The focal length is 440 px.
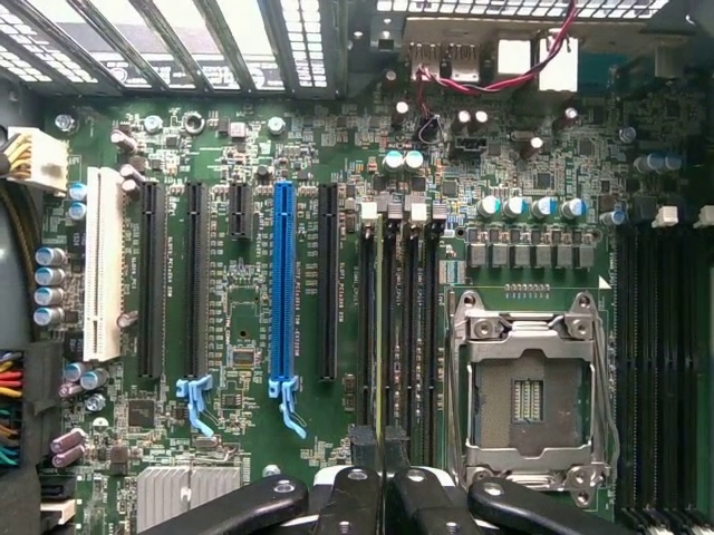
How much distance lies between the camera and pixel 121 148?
209 mm

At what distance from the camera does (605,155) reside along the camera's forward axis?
21.6cm

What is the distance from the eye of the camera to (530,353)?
209 millimetres

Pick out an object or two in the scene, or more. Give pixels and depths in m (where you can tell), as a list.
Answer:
- ram (379, 334)
- CPU socket (530, 390): 0.211 m

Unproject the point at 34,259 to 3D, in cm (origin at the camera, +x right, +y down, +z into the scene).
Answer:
(-15.1, -0.6, 20.4)

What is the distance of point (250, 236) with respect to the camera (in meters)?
0.207

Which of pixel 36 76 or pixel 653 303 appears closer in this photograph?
pixel 36 76

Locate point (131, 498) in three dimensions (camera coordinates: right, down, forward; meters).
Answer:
(-0.107, 0.108, 0.207)

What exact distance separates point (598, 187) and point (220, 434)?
0.220 m

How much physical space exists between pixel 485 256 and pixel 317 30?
0.405 feet

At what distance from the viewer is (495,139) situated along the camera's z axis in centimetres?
21.5

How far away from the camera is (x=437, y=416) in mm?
210

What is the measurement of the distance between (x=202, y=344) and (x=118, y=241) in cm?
6.3

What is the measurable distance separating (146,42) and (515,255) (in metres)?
0.181

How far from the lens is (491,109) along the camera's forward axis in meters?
0.214

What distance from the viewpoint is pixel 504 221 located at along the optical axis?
0.214 metres
